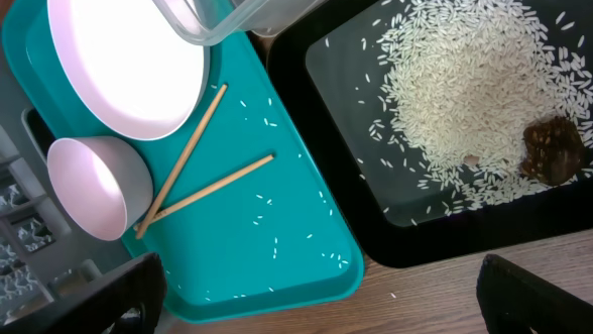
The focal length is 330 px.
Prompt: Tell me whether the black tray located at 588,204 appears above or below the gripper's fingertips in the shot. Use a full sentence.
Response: The black tray located at 588,204 appears above the gripper's fingertips in the shot.

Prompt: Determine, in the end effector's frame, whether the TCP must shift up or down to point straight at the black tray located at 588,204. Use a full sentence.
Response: To aim directly at the black tray located at 588,204, the end effector must shift, in its own frame, down.

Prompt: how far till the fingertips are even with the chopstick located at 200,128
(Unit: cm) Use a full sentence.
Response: Ignoring sideways offset, the chopstick located at 200,128 is ahead of the fingertips along the gripper's pointing direction by 21.9cm.

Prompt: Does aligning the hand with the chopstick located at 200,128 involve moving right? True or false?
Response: false

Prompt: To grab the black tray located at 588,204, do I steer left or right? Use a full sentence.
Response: To line up with the black tray located at 588,204, the gripper must shift right.

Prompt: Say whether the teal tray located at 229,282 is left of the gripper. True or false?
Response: true

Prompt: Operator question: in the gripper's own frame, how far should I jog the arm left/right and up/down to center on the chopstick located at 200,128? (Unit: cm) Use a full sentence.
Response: To center the chopstick located at 200,128 on the tool axis, the gripper moves 11.5cm left and 3.8cm down.

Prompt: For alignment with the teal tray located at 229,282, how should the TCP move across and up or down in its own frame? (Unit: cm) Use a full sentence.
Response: To line the gripper up with the teal tray located at 229,282 in its own frame, it should move 10.5cm left and 22.1cm down.

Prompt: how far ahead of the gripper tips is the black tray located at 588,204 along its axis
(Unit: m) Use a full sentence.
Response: The black tray located at 588,204 lies ahead of the gripper tips, along the gripper axis, by 0.105m.

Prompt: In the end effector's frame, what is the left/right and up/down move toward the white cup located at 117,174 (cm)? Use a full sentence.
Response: To center the white cup located at 117,174 on the tool axis, the gripper moves 20.0cm left and 8.2cm down.

